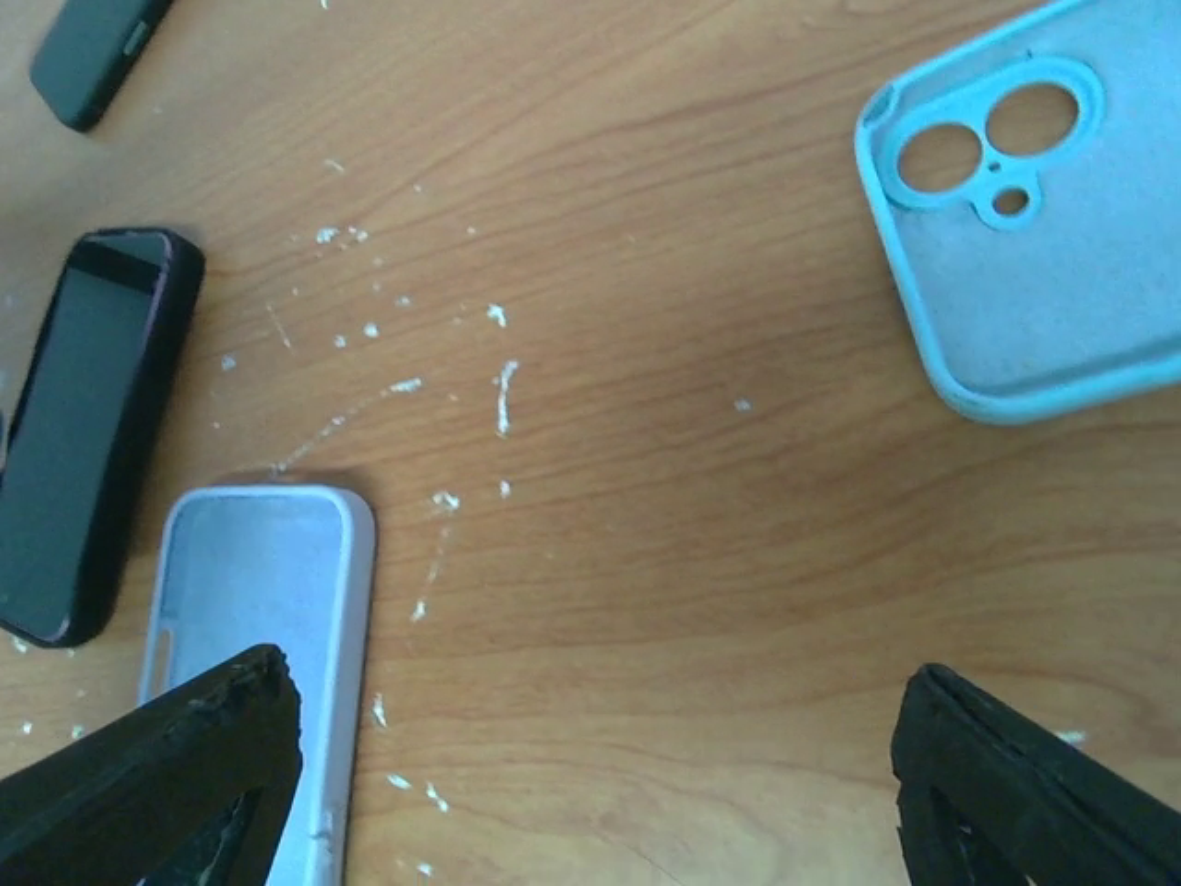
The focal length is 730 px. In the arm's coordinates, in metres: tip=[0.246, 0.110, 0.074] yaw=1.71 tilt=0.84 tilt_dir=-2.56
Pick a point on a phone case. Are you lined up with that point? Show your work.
Phone case: at (264, 563)
Spot straight below the gripper: (738, 662)
Gap right in the image ≈ -0.140 m
Gap up in the image ≈ 0.026 m
Image right, in the arm's axes = (cos(yaw), sin(yaw)) = (cos(1.71), sin(1.71)) = (-0.139, 0.990)
Image up, in the arm's axes = (-sin(yaw), cos(yaw)) = (-0.990, -0.139)
Move = gap right · image right + gap up · image up = -0.140 · (-0.139, 0.990) + 0.026 · (-0.990, -0.139) = (-0.006, -0.142) m
Target = tip + move = (0.246, 0.110) + (-0.006, -0.142) = (0.240, -0.032) m
Distance to move = √((-0.006)² + (-0.142)²) = 0.142 m
Lined up (within 0.02 m)? 0.142 ≥ 0.02, so no
